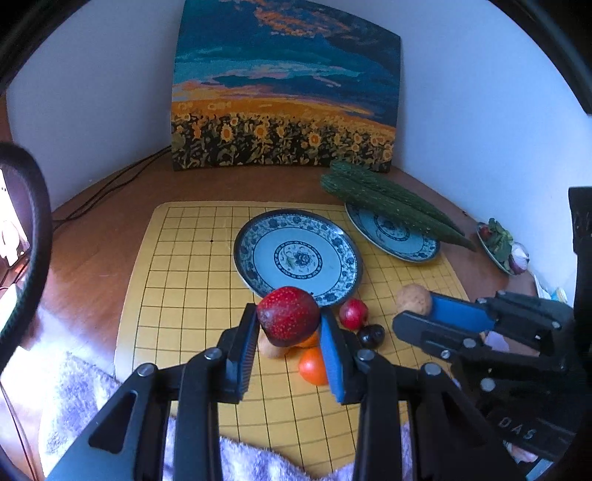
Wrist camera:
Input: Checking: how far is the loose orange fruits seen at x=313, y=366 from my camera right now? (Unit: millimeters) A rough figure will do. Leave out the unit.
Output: 160
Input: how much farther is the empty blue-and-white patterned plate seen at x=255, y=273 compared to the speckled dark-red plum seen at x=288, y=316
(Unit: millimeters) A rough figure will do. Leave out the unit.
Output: 136
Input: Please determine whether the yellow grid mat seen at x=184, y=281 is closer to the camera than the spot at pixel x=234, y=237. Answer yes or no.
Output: yes
